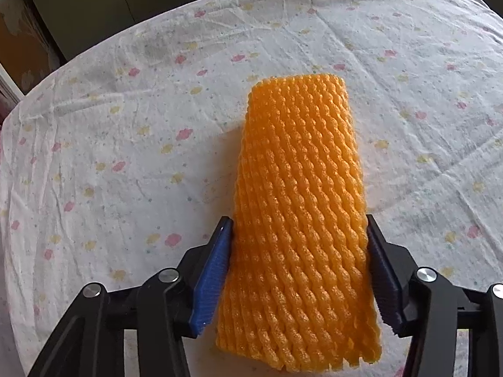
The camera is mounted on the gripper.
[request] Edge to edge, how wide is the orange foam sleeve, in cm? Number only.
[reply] 5.2
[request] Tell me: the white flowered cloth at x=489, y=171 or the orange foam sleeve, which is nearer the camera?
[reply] orange foam sleeve
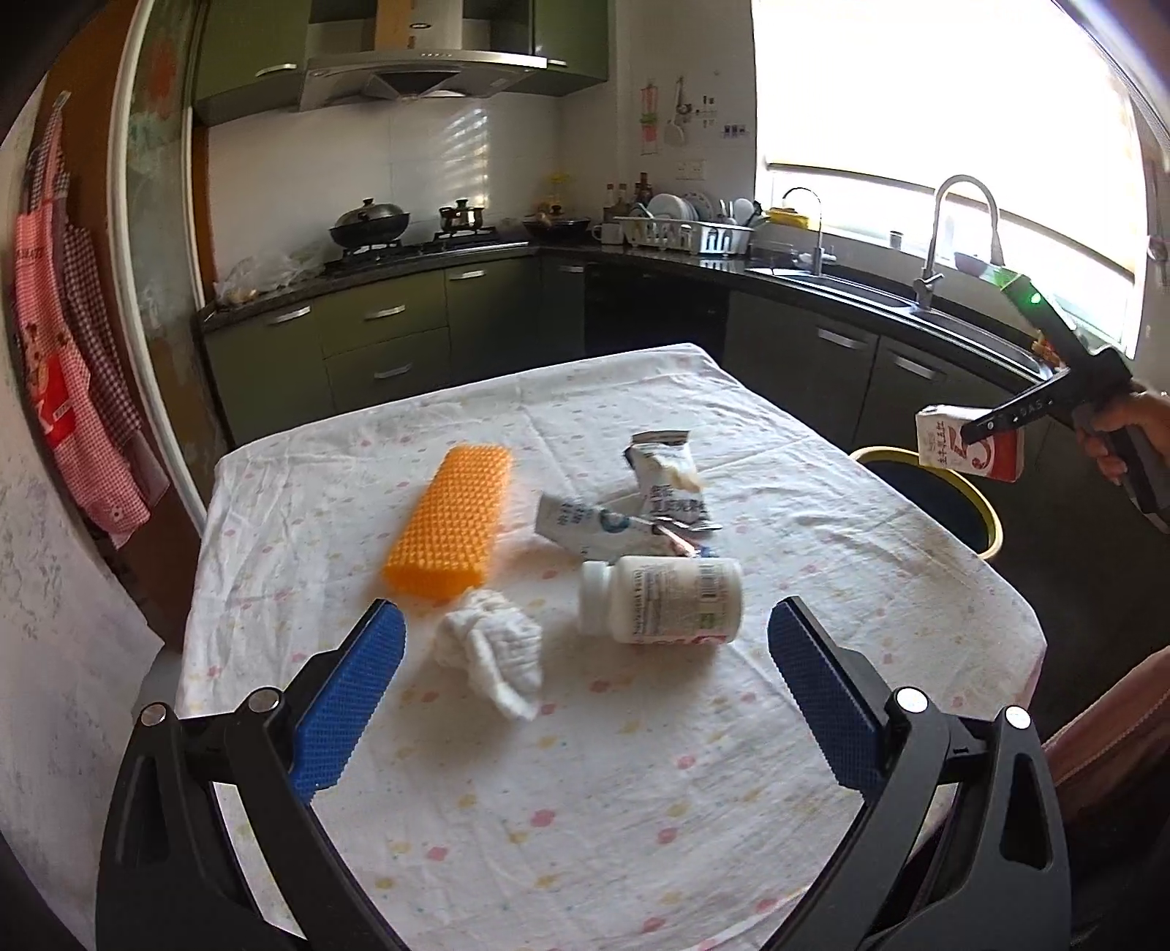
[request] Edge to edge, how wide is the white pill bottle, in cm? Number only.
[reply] 4.4
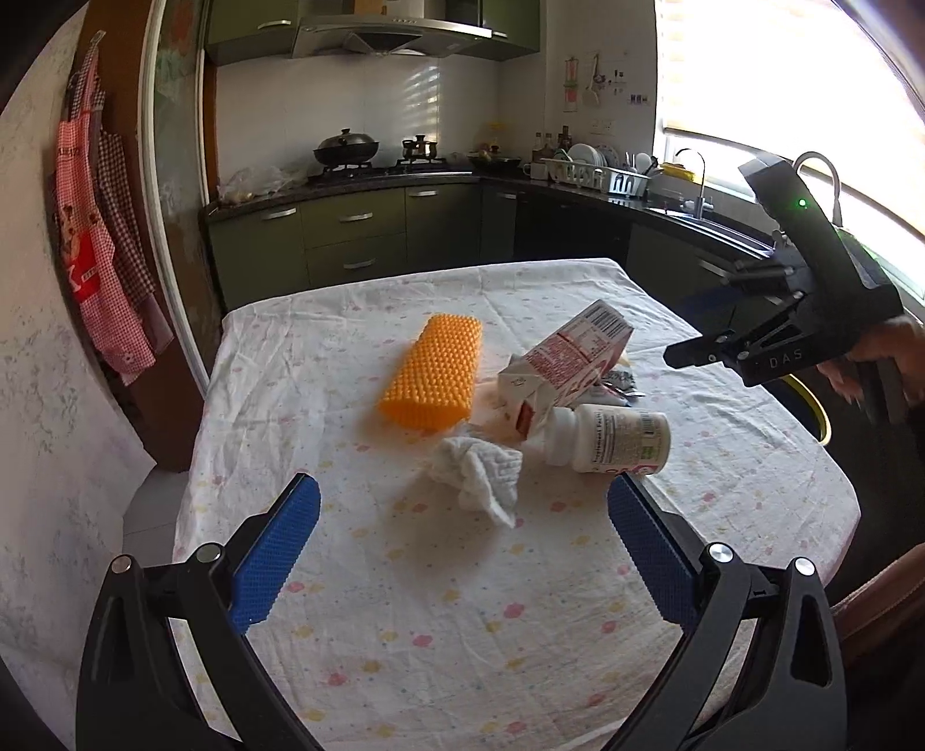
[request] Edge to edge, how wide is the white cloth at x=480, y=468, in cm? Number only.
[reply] 5.4
